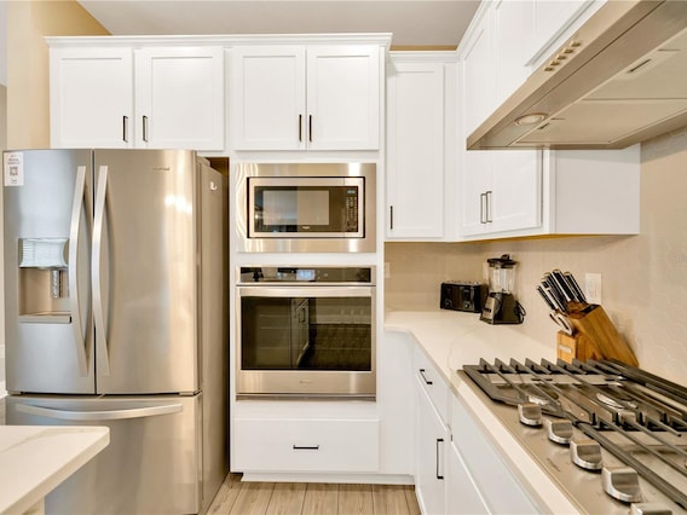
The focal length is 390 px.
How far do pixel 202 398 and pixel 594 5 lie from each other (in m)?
2.04

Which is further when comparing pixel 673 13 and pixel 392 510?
pixel 392 510

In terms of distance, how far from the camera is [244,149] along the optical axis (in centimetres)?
204

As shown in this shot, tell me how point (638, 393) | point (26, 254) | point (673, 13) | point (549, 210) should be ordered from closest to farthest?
point (673, 13), point (638, 393), point (549, 210), point (26, 254)

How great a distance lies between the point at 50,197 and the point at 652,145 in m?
2.37

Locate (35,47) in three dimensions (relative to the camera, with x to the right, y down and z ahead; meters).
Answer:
(-1.64, -1.11, 2.00)

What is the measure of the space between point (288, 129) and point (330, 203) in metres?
0.45

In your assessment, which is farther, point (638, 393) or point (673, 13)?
point (638, 393)

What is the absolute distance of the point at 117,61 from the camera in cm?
203

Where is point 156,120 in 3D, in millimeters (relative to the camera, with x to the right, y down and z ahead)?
(-1006, -738, 2052)

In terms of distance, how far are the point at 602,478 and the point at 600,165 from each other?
40.6 inches

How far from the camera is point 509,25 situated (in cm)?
150

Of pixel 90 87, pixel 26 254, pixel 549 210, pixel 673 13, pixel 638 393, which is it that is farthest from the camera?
pixel 90 87

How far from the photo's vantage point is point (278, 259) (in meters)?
2.05

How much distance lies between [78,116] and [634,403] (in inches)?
105

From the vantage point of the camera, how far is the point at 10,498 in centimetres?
55

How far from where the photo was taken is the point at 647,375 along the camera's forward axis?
1.24 meters

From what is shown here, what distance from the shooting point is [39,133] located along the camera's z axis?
2033 mm

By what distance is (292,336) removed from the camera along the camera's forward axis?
204 centimetres

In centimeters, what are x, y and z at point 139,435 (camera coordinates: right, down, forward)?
(-94, 82, 175)

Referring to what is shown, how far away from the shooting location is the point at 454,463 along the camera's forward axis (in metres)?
1.30

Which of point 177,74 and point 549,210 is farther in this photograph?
point 177,74

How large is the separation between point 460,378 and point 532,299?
964 millimetres
